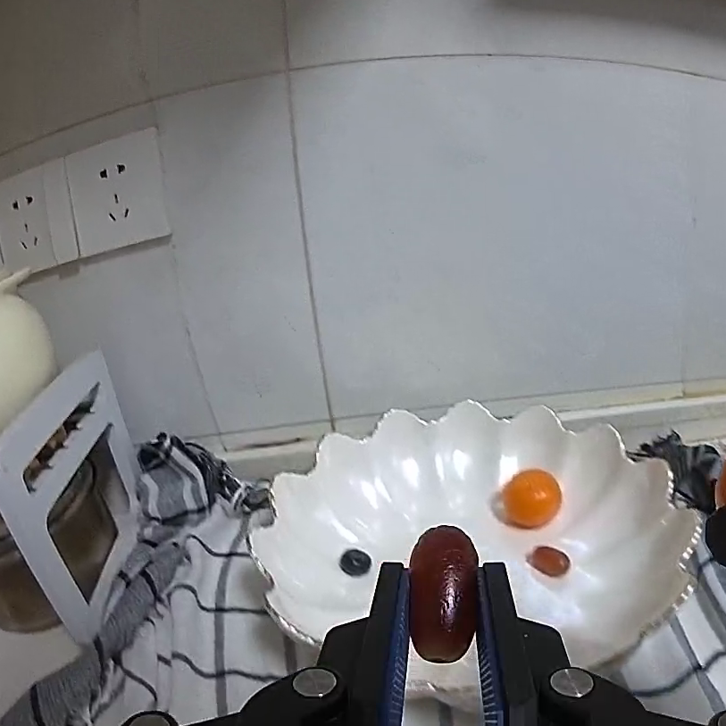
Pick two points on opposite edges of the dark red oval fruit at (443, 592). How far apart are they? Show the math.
True size ≈ 3.2 cm
Edge pixels: (443, 525), (443, 663)
Apparent size = 663 − 525 = 138 px
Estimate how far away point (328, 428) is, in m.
0.48
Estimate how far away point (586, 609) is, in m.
0.33
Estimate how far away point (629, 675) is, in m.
0.29
